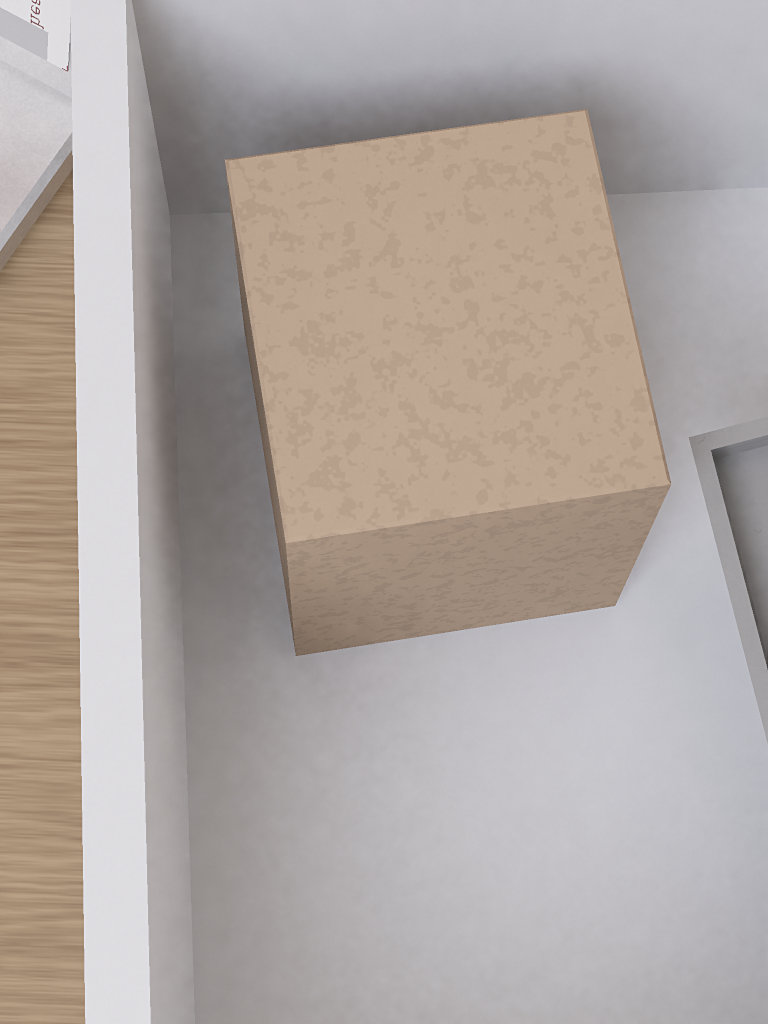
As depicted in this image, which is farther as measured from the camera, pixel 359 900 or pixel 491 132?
pixel 359 900

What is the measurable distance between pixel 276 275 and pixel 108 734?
0.364 ft

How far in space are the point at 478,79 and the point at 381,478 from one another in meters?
0.118

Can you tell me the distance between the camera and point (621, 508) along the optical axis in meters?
0.429

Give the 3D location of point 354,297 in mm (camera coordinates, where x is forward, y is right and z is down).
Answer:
(430, -6, -45)

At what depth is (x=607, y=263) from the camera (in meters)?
0.433

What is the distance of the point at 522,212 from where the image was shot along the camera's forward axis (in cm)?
43.7

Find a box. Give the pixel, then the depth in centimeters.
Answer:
[444, 379], 42.4 centimeters

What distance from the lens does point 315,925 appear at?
480mm

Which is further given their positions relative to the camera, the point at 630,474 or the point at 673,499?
the point at 673,499

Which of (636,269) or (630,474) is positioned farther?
(636,269)

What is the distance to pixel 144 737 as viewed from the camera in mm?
376

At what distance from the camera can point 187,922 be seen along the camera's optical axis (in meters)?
0.464

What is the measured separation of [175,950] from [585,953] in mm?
107

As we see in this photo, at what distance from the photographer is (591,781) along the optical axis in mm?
492

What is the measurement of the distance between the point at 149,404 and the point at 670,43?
0.150 m

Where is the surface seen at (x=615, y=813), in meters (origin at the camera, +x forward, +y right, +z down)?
(0.489, 0.056, 0.073)

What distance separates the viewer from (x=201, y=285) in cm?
53.2
